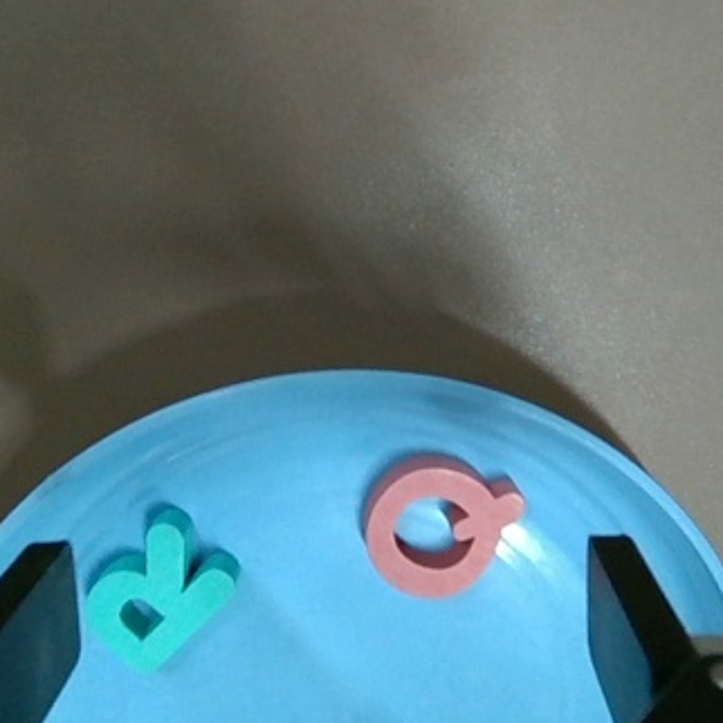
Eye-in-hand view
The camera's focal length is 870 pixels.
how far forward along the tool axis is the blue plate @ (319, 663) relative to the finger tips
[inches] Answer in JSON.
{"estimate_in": 1.7}

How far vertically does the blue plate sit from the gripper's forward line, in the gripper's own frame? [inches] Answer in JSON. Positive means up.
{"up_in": -2.0}

